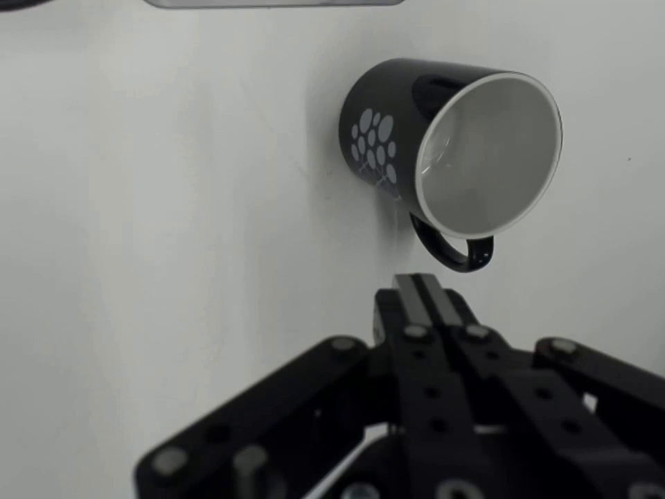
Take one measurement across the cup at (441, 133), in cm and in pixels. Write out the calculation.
Actual size ~ 12.0 cm
Edge pixels: (367, 72), (532, 207)
Apparent size = sqrt((532 - 367)**2 + (207 - 72)**2) = 213 px
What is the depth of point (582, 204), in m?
0.41
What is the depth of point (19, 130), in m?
0.26
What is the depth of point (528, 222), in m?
0.40
